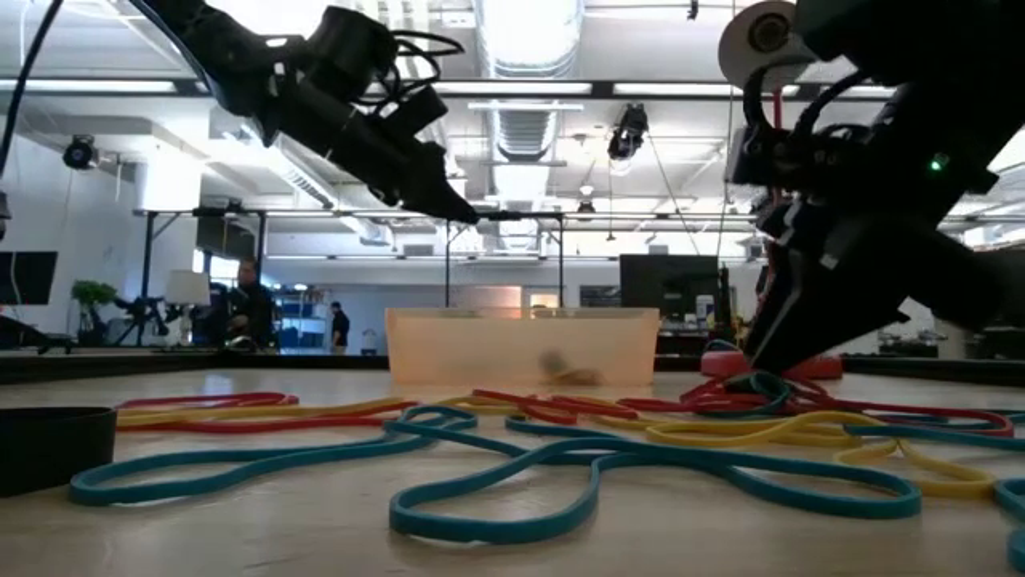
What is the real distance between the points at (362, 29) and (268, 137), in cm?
13.4
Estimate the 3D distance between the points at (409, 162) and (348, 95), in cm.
12.5
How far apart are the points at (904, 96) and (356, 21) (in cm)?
43.4
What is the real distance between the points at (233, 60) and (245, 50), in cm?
1.4
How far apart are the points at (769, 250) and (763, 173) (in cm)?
7.4
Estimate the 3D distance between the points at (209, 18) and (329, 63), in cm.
9.8
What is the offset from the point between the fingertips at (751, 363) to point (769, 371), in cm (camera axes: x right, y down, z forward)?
0.2, 0.2, -1.9
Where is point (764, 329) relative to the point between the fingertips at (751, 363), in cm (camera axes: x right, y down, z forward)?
1.2, -2.0, 0.8
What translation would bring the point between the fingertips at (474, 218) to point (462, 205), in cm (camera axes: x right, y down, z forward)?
-1.2, -1.0, -2.2
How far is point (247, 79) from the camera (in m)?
0.447
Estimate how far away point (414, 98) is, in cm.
49.4
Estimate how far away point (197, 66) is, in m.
0.444
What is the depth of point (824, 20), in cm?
23.3
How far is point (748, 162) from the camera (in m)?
0.276
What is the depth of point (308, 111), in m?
0.462
